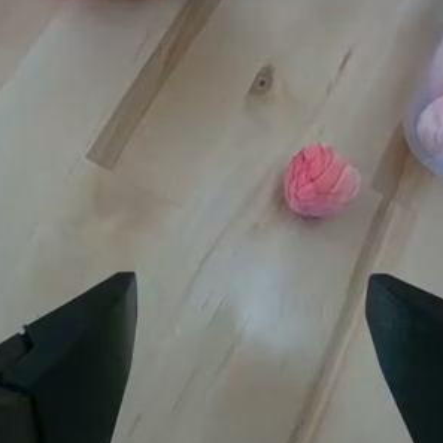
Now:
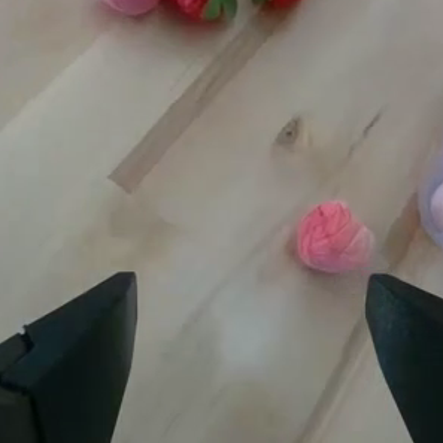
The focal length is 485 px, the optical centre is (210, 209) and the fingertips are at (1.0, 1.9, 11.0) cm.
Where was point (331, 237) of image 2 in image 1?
[316, 181]
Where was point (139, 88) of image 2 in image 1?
[102, 63]
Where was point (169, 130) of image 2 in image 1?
[139, 100]
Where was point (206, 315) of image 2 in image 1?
[202, 278]
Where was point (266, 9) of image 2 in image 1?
out of view
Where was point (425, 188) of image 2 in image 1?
[410, 115]
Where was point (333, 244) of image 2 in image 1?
[319, 188]
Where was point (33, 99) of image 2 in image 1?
out of view
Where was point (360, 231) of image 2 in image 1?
[345, 170]
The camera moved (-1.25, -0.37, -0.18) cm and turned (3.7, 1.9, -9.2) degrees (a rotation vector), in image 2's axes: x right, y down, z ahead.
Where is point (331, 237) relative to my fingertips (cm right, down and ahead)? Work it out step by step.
In image 1: (316, 181)
Lens distortion: small
With the camera's turn undone = (316, 181) rotated by (-3.7, -1.9, 9.2) degrees = (300, 228)
Disparity in x = 300 - 331 = -31 px
Pixels from centre = 300 - 210 = 90 px
Depth = (focal length * move right - pixels from centre * move ahead) / disparity = (485 * (-1.25) - 90 * (-0.18)) / (-31) = (-606.25 - (-16.2)) / (-31) = -590.05 / (-31) = 19.0 cm
Right of the camera = (x - centre x) * depth / focal length = (331 - 210) * 19.0 / 485 = 4.7 cm
Down from the camera = (y - centre y) * depth / focal length = (237 - 209) * 19.0 / 485 = 1.1 cm
Offset = (right, down, depth) - fingertips = (4.7, 1.1, 19.0) - (1.0, 1.9, 11.0) = (3.7, -0.8, 8.0) cm
Between the fingers? no
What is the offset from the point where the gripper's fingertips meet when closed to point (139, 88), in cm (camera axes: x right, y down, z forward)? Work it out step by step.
In image 1: (102, 63)
Lens distortion: small
With the camera's turn undone = (102, 63) rotated by (-3.7, -1.9, 9.2) degrees = (109, 79)
Disparity in x = 109 - 139 = -30 px
Pixels from centre = 109 - 210 = -101 px
Depth = (focal length * move right - pixels from centre * move ahead) / disparity = (485 * (-1.25) - (-101) * (-0.18)) / (-30) = (-606.25 - 18.18) / (-30) = -624.43 / (-30) = 20.8 cm
Right of the camera = (x - centre x) * depth / focal length = (139 - 210) * 20.8 / 485 = -3.0 cm
Down from the camera = (y - centre y) * depth / focal length = (88 - 209) * 20.8 / 485 = -5.2 cm
Offset = (right, down, depth) - fingertips = (-3.0, -5.2, 20.8) - (1.0, 1.9, 11.0) = (-4.0, -7.1, 9.8) cm
Between the fingers? no
